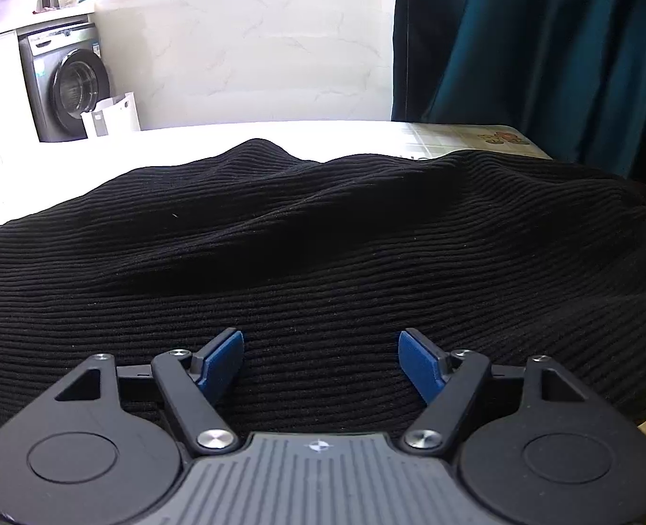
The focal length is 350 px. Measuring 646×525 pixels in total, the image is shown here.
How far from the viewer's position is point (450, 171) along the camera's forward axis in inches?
9.21

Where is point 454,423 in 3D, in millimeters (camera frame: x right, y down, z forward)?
(26, 33, 63)

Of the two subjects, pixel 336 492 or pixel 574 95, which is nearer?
pixel 336 492

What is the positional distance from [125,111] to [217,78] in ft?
1.814

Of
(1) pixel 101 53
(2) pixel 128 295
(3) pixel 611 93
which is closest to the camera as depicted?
(2) pixel 128 295

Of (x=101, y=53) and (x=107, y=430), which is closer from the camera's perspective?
(x=107, y=430)

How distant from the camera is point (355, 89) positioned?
1839 millimetres

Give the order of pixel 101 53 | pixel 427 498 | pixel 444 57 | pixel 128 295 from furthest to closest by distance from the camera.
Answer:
pixel 101 53
pixel 444 57
pixel 128 295
pixel 427 498

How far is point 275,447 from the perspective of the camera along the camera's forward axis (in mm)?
56

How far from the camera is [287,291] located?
0.625 ft

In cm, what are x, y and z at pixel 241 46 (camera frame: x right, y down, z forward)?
(-44.6, -117.0, 164.6)

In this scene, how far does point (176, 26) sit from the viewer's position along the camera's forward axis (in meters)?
1.523

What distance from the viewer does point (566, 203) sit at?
19.0cm

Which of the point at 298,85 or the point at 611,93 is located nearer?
the point at 611,93

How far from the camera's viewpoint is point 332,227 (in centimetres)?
21.1

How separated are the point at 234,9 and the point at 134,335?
1.952m

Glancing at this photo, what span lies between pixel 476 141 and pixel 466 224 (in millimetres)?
277

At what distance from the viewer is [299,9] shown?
1522 mm

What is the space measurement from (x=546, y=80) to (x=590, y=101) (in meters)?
0.095

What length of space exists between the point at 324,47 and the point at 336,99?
315mm

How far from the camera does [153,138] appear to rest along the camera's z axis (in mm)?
445

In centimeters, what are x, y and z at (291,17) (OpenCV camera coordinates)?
(-17.2, -128.9, 154.8)

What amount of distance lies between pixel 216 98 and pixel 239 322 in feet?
6.589
